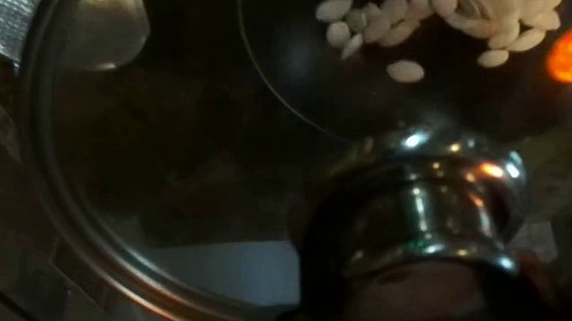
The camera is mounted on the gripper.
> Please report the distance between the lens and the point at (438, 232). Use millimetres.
148 mm
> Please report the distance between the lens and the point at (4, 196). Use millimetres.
470 mm
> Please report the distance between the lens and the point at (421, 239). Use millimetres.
146 mm
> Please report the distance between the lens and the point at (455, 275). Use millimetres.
149 mm
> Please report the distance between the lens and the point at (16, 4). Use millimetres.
280 mm
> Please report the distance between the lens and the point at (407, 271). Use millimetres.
146 mm
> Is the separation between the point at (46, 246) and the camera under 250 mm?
no
